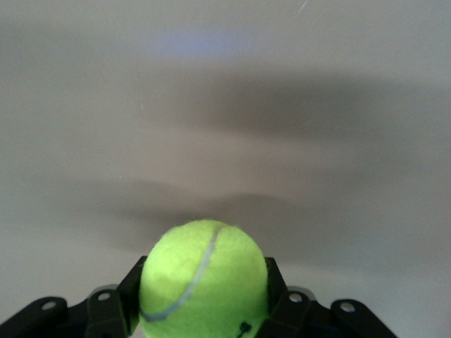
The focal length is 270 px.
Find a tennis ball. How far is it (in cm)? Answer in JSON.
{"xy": [204, 286], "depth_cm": 10.8}
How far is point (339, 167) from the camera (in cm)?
16.9
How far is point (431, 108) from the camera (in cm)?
15.0
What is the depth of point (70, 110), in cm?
15.3
